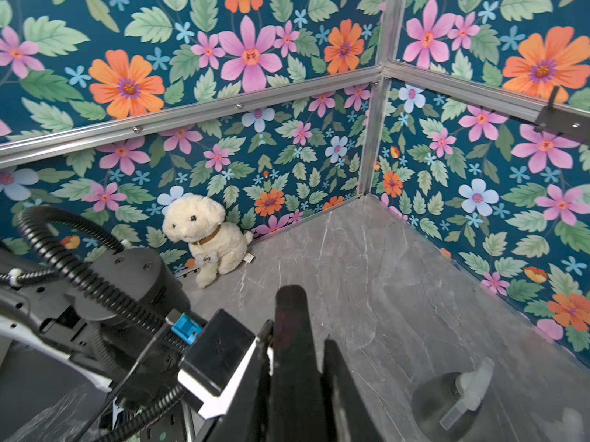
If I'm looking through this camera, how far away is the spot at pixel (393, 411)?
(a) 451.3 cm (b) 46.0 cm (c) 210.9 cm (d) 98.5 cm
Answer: b
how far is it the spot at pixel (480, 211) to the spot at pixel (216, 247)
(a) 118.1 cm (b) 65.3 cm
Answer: b
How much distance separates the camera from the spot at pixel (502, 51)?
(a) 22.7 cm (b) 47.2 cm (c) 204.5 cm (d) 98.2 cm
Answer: b
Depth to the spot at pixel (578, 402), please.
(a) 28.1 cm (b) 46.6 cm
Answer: b
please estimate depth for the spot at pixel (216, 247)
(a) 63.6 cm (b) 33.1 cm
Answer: a
